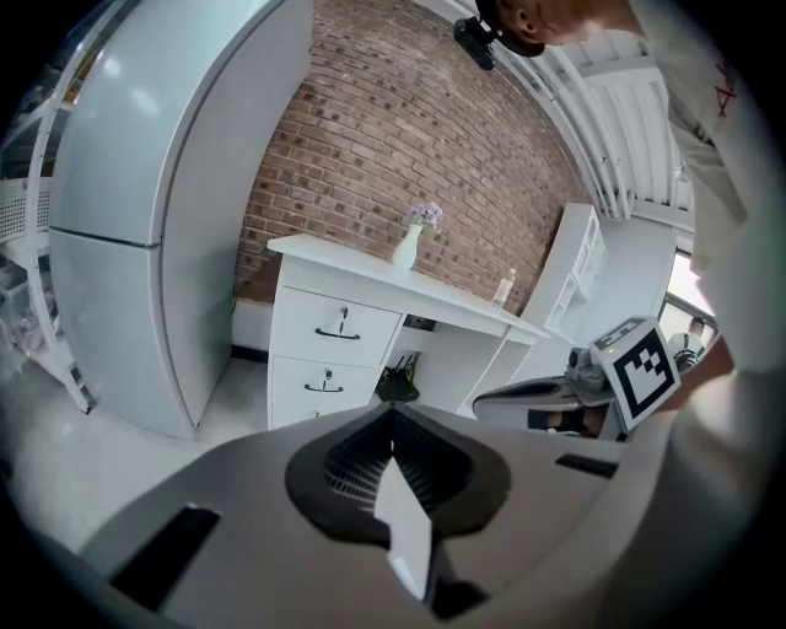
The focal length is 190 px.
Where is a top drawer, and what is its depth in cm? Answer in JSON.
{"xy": [312, 326], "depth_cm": 42.7}
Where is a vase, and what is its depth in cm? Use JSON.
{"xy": [405, 254], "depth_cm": 82.1}
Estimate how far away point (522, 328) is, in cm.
73.0
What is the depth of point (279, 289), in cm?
36.5
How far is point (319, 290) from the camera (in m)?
0.398
